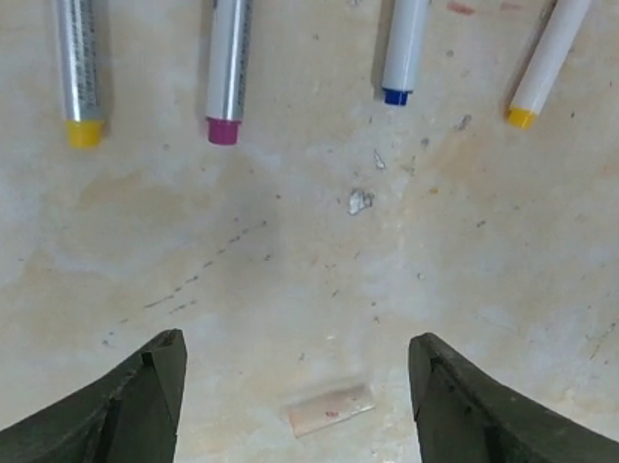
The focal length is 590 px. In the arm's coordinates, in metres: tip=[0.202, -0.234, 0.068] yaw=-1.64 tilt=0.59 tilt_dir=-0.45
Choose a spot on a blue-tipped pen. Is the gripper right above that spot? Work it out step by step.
Blue-tipped pen: pixel (412, 5)
Spot straight below the gripper: (262, 279)
Error right in the picture ≈ 0.044 m
Error up in the picture ≈ 0.085 m
Picture right, in the arm's axes = (cos(yaw), sin(yaw)) = (cos(-1.64), sin(-1.64)) = (-0.069, -0.998)
Picture up, in the arm's axes = (-sin(yaw), cos(yaw)) = (0.998, -0.069)
Move = error right × picture right + error up × picture up = 0.044 × (-0.069, -0.998) + 0.085 × (0.998, -0.069) = (0.082, -0.050) m
Target = tip + move = (0.202, -0.234) + (0.082, -0.050) = (0.284, -0.284) m
Distance to move = √(0.082² + (-0.050)²) = 0.096 m
Lined up (within 0.02 m)? 0.096 ≥ 0.02, so no
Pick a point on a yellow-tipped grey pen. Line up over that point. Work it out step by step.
Yellow-tipped grey pen: pixel (78, 33)
Spot straight below the gripper: (262, 279)
Error right in the picture ≈ -0.048 m
Error up in the picture ≈ 0.078 m
Picture right, in the arm's axes = (cos(yaw), sin(yaw)) = (cos(-1.64), sin(-1.64)) = (-0.069, -0.998)
Picture up, in the arm's axes = (-sin(yaw), cos(yaw)) = (0.998, -0.069)
Move = error right × picture right + error up × picture up = -0.048 × (-0.069, -0.998) + 0.078 × (0.998, -0.069) = (0.081, 0.043) m
Target = tip + move = (0.202, -0.234) + (0.081, 0.043) = (0.283, -0.191) m
Distance to move = √(0.081² + 0.043²) = 0.092 m
Lined up before the move (within 0.02 m)? 0.092 ≥ 0.02, so no
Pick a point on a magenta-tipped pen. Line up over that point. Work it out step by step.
Magenta-tipped pen: pixel (231, 33)
Spot straight below the gripper: (262, 279)
Error right in the picture ≈ -0.008 m
Error up in the picture ≈ 0.078 m
Picture right, in the arm's axes = (cos(yaw), sin(yaw)) = (cos(-1.64), sin(-1.64)) = (-0.069, -0.998)
Picture up, in the arm's axes = (-sin(yaw), cos(yaw)) = (0.998, -0.069)
Move = error right × picture right + error up × picture up = -0.008 × (-0.069, -0.998) + 0.078 × (0.998, -0.069) = (0.078, 0.003) m
Target = tip + move = (0.202, -0.234) + (0.078, 0.003) = (0.280, -0.231) m
Distance to move = √(0.078² + 0.003²) = 0.078 m
Lined up before the move (within 0.02 m)? 0.078 ≥ 0.02, so no
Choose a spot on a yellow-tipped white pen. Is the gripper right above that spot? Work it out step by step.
Yellow-tipped white pen: pixel (564, 17)
Spot straight below the gripper: (262, 279)
Error right in the picture ≈ 0.096 m
Error up in the picture ≈ 0.083 m
Picture right, in the arm's axes = (cos(yaw), sin(yaw)) = (cos(-1.64), sin(-1.64)) = (-0.069, -0.998)
Picture up, in the arm's axes = (-sin(yaw), cos(yaw)) = (0.998, -0.069)
Move = error right × picture right + error up × picture up = 0.096 × (-0.069, -0.998) + 0.083 × (0.998, -0.069) = (0.076, -0.102) m
Target = tip + move = (0.202, -0.234) + (0.076, -0.102) = (0.278, -0.336) m
Distance to move = √(0.076² + (-0.102)²) = 0.127 m
Lined up (within 0.02 m)? 0.127 ≥ 0.02, so no
